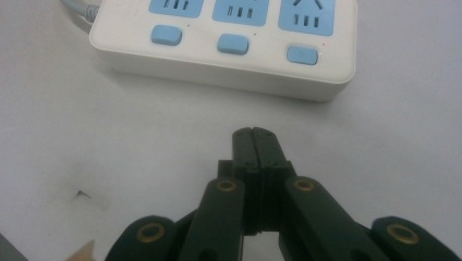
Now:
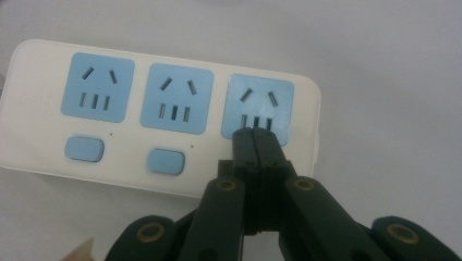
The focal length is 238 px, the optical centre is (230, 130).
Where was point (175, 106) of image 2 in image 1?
[241, 7]
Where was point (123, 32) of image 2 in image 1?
out of view
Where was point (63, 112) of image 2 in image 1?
[151, 11]
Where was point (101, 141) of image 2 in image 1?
[180, 30]
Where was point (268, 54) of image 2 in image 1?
out of view
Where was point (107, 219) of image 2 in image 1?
[169, 115]
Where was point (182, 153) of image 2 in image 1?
[247, 38]
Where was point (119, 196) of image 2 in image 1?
[180, 97]
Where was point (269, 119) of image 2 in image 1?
[316, 17]
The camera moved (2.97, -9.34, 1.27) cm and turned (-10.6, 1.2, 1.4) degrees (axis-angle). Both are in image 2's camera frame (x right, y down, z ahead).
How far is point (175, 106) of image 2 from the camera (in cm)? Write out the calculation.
Same point in image 1: (241, 7)
Lens distortion: small
With the camera's turn undone = (241, 7) rotated by (10.6, -1.2, -1.4) degrees = (233, -56)
Parallax in y = -56 - 106 = -162 px
Pixels from centre = -56 - 130 = -186 px
Depth = (focal length * move down - pixels from centre * move ahead) / parallax = (238 * (-9.34) - (-186) * 1.27) / (-162) = (-2222.92 - (-236.22)) / (-162) = -1986.7 / (-162) = 12.3 cm
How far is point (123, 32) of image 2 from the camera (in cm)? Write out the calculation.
Same point in image 1: out of view, so can't triangulate
Depth by eye: about 15.7 cm
